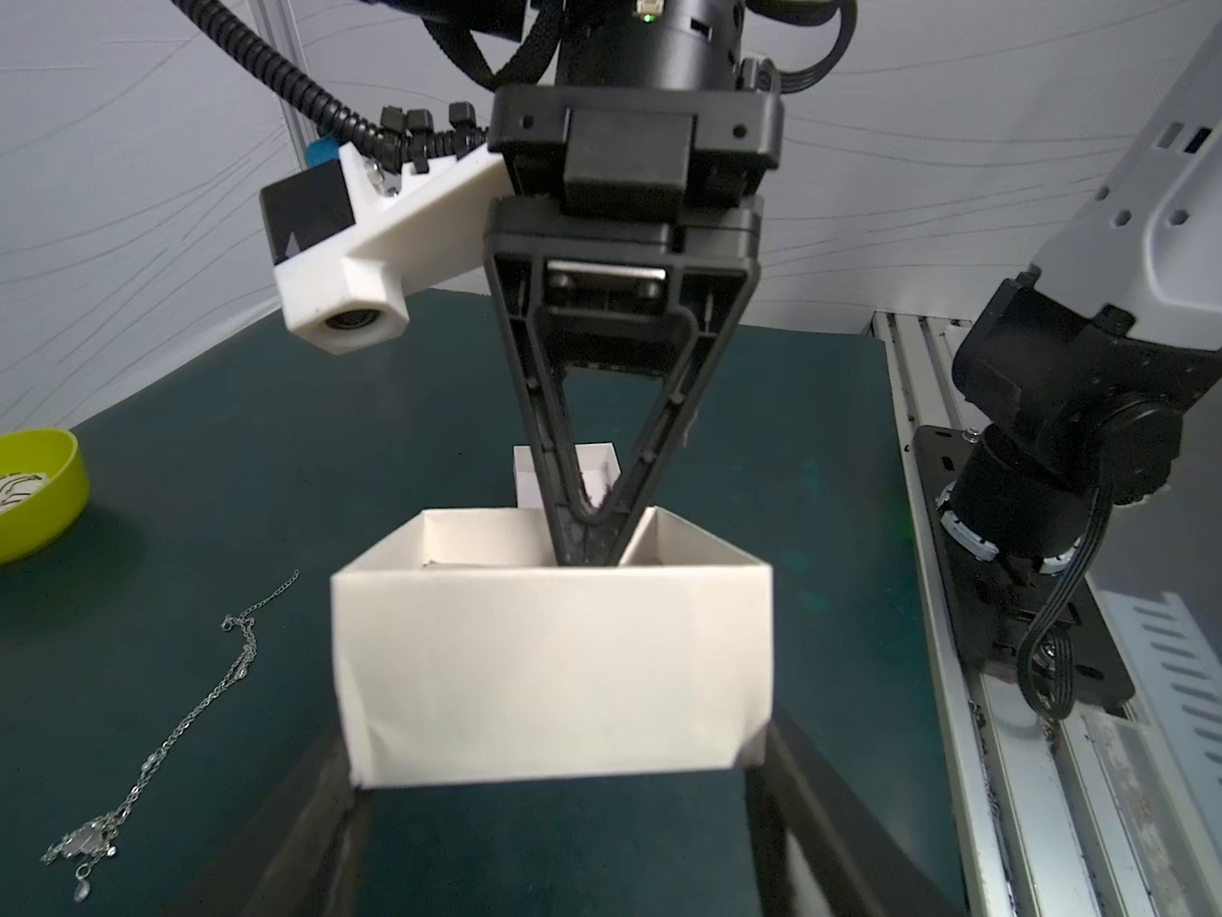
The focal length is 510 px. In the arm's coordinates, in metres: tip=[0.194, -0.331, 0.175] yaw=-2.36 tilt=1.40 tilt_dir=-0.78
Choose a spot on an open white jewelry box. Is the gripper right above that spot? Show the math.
Open white jewelry box: at (550, 668)
Where the gripper would land: (550, 733)
Error right in the picture: about 0.002 m
Error up in the picture: about -0.005 m, ignoring height (the point only appears above the landing spot because of the viewpoint)
Picture right, in the arm's axes = (cos(yaw), sin(yaw)) = (cos(-2.36), sin(-2.36)) = (-0.710, -0.704)
Picture up, in the arm's axes = (-sin(yaw), cos(yaw)) = (0.704, -0.710)
Move = error right * picture right + error up * picture up = 0.002 * (-0.710, -0.704) + (-0.005) * (0.704, -0.710) = (-0.005, 0.002) m
Goal = tip + move = (0.194, -0.331) + (-0.005, 0.002) = (0.189, -0.329) m
Distance to move = sqrt((-0.005)^2 + 0.002^2) = 0.005 m
Lined up (within 0.02 m)? 0.005 < 0.02, so yes
